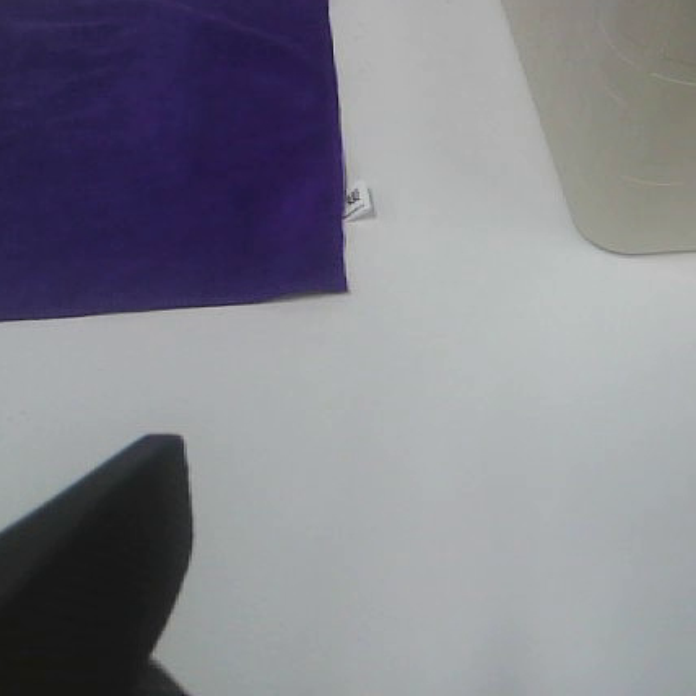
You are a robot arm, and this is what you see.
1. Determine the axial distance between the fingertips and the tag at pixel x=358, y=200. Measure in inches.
Estimated 14.2 inches.
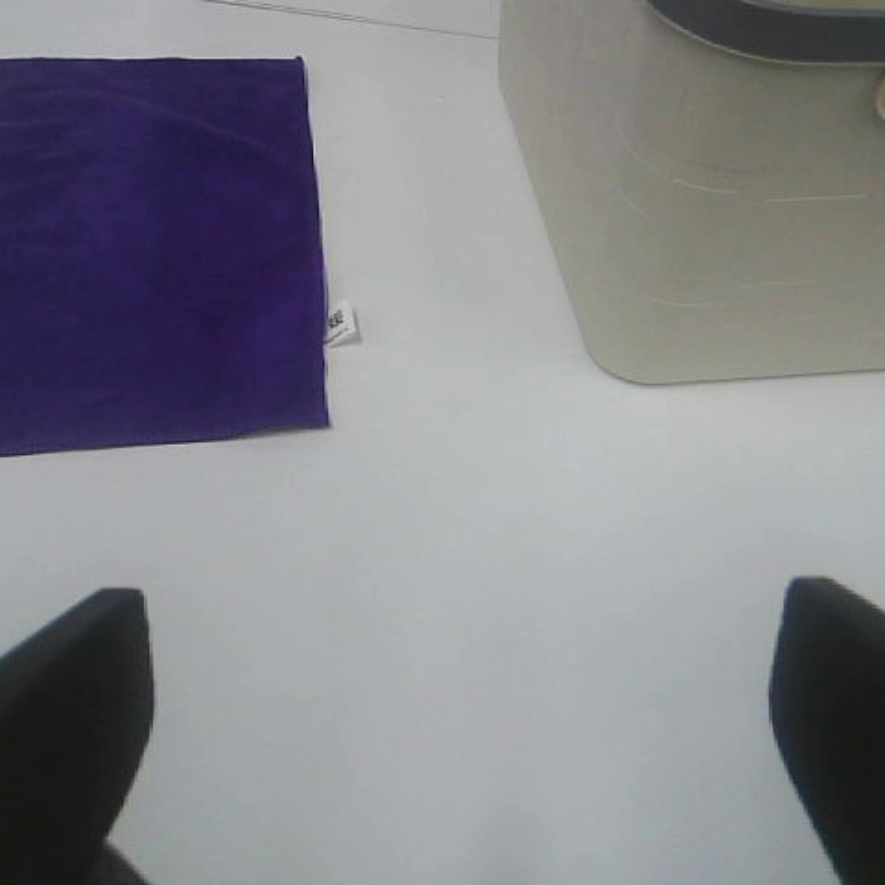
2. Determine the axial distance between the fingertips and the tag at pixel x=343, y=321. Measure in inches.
Estimated 14.2 inches.
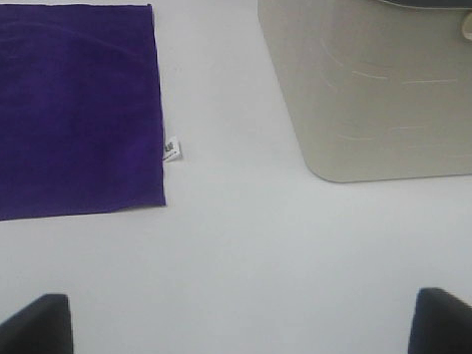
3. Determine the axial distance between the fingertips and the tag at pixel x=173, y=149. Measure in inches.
Estimated 14.1 inches.
